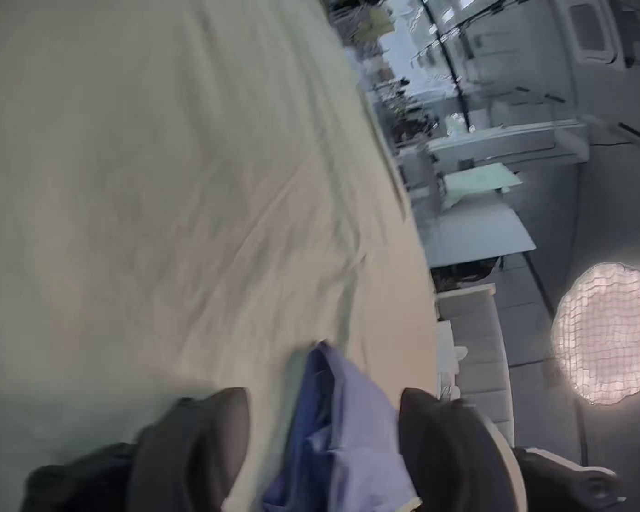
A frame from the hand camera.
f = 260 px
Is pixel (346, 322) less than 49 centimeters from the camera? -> Yes
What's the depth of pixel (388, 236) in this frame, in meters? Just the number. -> 0.502
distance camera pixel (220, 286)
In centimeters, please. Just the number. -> 11.8
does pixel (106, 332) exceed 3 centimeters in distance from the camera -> Yes
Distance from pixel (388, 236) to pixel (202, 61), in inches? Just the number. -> 17.2
